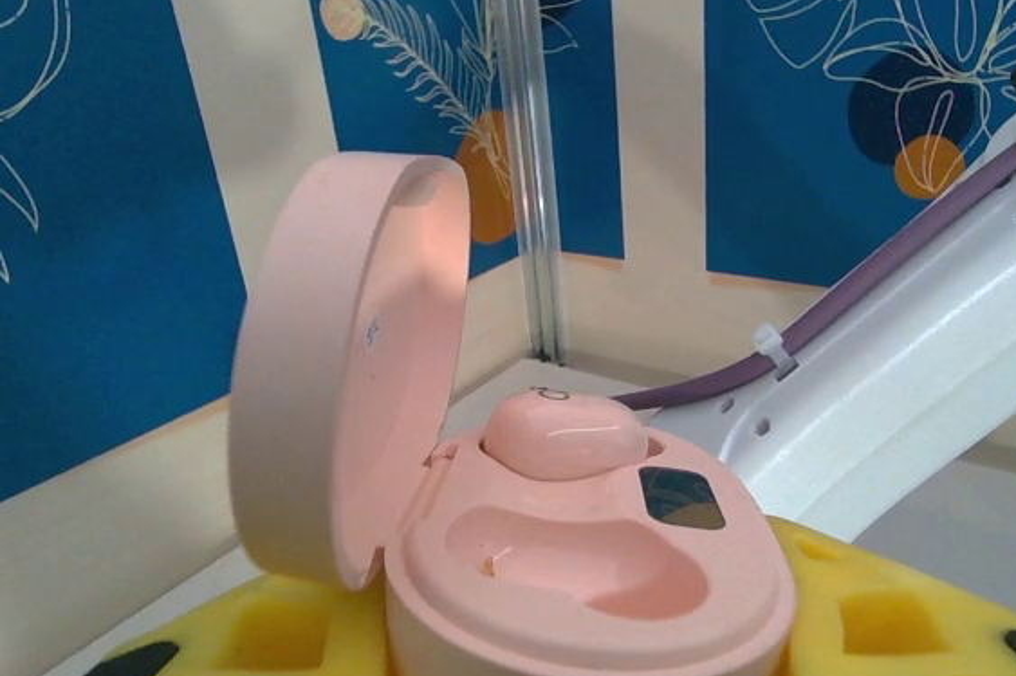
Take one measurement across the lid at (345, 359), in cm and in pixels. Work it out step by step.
Real span ≈ 3.6 cm
Edges: (299, 575), (390, 156)
Span in pixels = √((390 − 299)² + (575 − 156)²) = 429 px
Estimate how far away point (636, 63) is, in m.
0.80
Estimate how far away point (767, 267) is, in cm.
78.9
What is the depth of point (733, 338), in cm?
84.2
